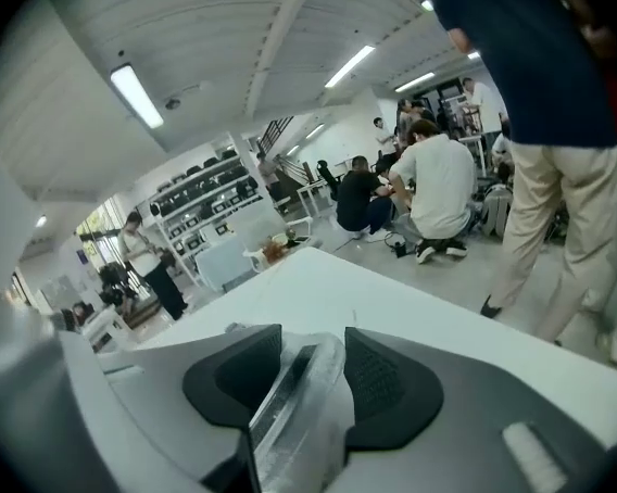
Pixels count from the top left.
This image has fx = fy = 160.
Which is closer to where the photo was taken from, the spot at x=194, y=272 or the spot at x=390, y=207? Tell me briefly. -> The spot at x=390, y=207 is nearer.
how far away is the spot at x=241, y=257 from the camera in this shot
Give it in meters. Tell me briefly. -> That's 1.95 m.
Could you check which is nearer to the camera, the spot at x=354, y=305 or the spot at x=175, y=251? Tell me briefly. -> Pretty sure it's the spot at x=354, y=305.
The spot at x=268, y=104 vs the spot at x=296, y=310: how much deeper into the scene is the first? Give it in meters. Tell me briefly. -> By about 2.81 m.
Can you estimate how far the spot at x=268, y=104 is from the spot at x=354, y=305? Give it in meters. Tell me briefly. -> My estimate is 4.43 m.
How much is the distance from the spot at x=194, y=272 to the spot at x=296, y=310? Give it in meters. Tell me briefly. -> ~3.62 m
